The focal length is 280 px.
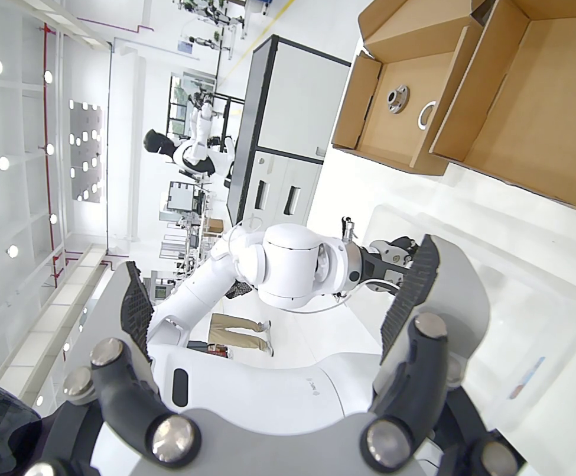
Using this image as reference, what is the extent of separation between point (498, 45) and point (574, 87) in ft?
0.376

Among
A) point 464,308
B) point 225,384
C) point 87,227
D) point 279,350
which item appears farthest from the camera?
point 87,227

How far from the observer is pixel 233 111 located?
259.3cm

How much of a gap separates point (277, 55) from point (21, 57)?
5.161 metres

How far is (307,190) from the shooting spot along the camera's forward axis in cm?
113.3

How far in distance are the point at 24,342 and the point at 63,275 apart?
1.368 metres

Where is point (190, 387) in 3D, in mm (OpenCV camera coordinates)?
(-149, 224, 410)

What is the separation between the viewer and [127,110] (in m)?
5.025

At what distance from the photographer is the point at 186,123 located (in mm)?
4966

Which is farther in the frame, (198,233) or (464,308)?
(198,233)

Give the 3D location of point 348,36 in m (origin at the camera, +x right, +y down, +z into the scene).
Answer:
(0.464, -1.596, 2.249)

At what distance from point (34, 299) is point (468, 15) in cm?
657.5

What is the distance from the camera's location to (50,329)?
450.6cm

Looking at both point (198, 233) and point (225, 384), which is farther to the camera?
point (198, 233)

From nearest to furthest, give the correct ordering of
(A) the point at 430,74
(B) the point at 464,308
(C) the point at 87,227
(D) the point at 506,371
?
(B) the point at 464,308 → (D) the point at 506,371 → (A) the point at 430,74 → (C) the point at 87,227

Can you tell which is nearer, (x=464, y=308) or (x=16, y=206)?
(x=464, y=308)

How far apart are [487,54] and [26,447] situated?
847 millimetres

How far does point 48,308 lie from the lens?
15.588ft

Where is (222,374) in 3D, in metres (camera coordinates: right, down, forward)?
(-0.112, 0.225, 0.453)

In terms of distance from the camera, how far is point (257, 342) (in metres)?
3.538

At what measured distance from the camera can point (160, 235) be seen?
215.35 inches

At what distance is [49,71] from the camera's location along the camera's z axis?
4.444m

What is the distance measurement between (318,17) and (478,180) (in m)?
3.172
